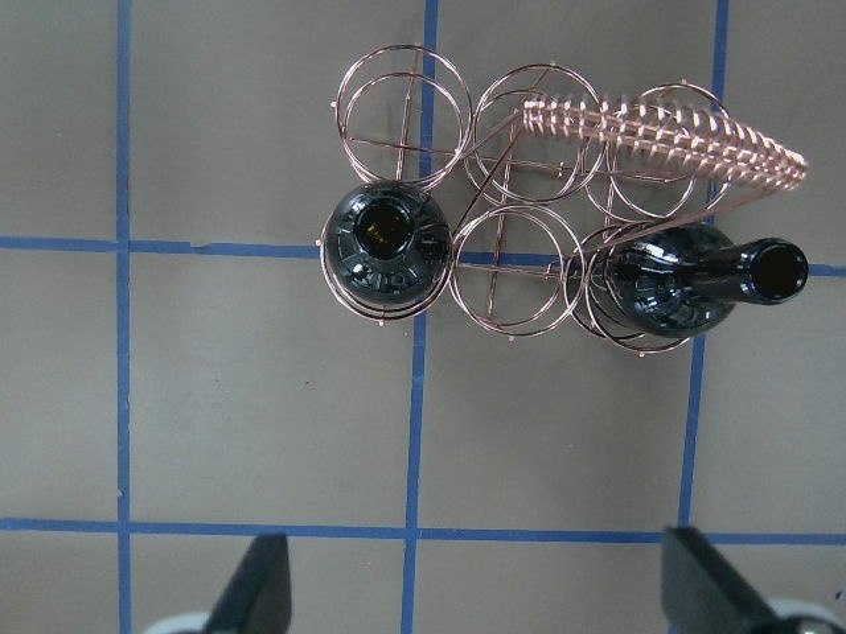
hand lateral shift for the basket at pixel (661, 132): 5.8 centimetres right
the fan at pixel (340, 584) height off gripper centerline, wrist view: not in this picture
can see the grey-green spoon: nope
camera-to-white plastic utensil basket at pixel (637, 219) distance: no white plastic utensil basket in view
